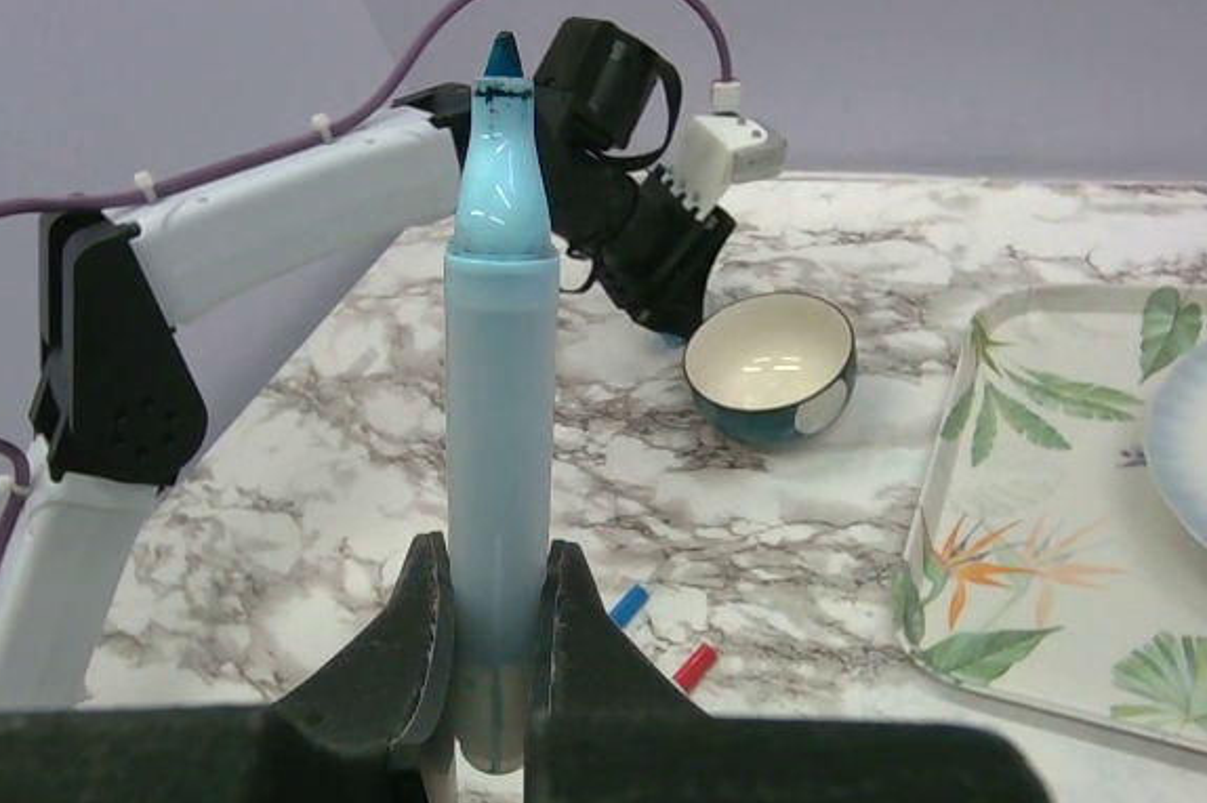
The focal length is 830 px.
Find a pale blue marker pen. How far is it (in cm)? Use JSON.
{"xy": [503, 255], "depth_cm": 9.7}
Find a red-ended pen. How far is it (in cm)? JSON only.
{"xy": [703, 659], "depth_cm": 48.7}
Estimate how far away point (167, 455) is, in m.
0.418
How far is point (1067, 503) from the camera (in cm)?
46.6
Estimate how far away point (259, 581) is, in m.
0.681
